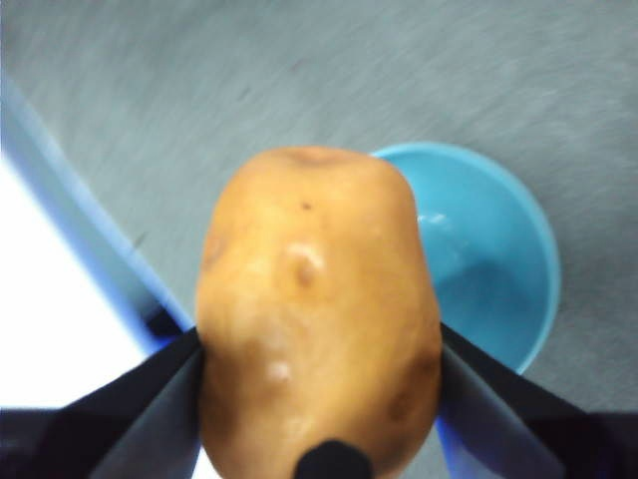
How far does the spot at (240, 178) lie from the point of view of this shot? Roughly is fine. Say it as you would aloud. one hundred seven millimetres
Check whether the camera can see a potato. yes
